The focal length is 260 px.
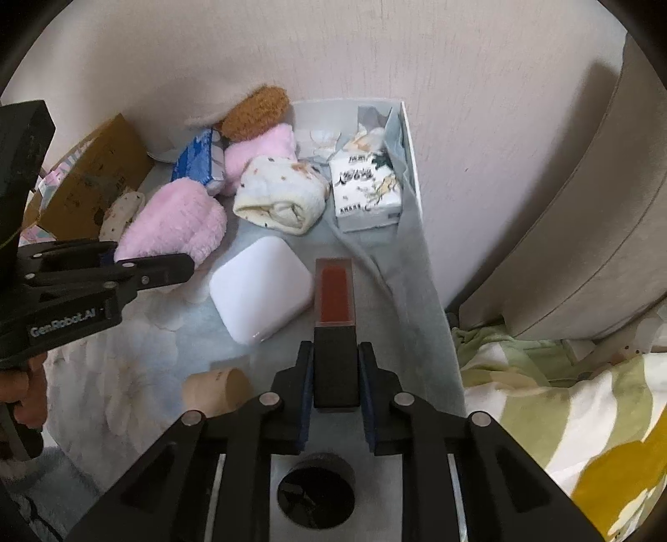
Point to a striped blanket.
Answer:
(563,417)

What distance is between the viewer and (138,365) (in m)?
0.152

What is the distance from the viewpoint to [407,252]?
0.151m

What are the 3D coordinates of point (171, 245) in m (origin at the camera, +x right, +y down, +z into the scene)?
(-0.104, -0.021, 0.140)

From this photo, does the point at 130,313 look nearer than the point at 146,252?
No

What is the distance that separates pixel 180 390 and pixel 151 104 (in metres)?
0.330

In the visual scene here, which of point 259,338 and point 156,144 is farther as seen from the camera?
point 156,144

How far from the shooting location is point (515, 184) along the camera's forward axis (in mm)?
259

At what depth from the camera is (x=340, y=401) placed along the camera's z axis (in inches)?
3.81

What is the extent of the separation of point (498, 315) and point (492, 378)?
16.1cm

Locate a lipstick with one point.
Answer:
[335, 325]

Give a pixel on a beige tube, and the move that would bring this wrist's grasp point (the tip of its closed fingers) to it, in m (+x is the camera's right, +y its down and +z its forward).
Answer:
(216,390), offset (-0.061, 0.021, -0.015)

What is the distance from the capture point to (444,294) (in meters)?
0.563

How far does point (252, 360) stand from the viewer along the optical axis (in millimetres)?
147

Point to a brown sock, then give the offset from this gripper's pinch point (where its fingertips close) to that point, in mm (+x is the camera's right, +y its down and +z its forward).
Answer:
[254, 112], offset (-73, -188, 61)

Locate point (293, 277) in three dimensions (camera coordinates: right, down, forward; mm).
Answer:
(-24, -1, 153)

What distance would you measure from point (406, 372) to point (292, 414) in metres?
0.082

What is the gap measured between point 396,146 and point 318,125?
0.095 meters

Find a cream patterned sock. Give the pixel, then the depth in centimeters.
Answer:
[279, 196], 16.9 centimeters

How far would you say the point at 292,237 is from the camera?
18.3 centimetres

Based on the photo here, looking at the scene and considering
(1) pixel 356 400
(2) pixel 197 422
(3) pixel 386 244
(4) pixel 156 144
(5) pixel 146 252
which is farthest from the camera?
(4) pixel 156 144

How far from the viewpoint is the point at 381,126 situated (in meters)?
0.207

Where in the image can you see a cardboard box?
(91, 179)
